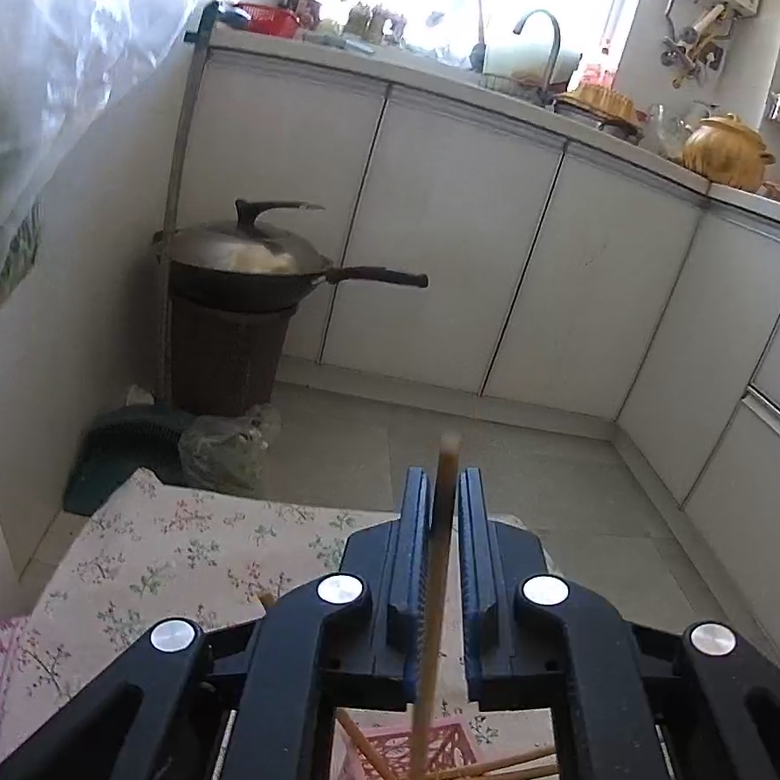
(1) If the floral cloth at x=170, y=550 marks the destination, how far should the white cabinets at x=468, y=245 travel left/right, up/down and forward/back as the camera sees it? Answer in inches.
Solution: Left by 11.5 inches; down by 16.5 inches; back by 29.8 inches.
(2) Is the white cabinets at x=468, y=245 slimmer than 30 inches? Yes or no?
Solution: Yes.
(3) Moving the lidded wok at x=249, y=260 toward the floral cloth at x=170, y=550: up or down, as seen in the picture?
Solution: Down.
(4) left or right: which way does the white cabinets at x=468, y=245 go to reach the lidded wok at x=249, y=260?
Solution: Left.
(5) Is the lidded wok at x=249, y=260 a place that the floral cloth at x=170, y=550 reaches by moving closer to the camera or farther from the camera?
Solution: Farther.
